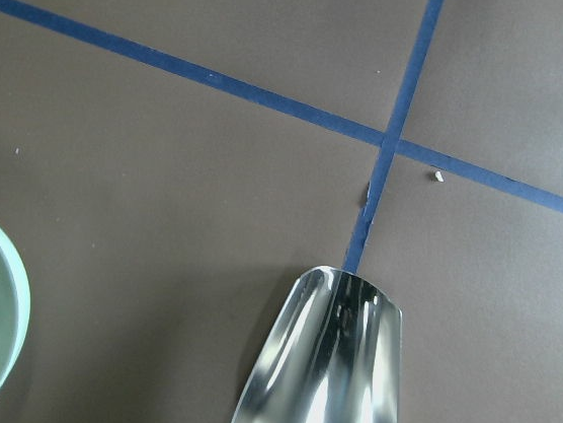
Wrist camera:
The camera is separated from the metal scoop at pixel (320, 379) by 0.272 m.
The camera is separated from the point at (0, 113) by 0.279 m.
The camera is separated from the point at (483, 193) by 0.314 m.
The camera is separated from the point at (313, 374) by 0.272 m.
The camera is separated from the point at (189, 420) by 0.289 m.
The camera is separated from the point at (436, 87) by 0.311 m.
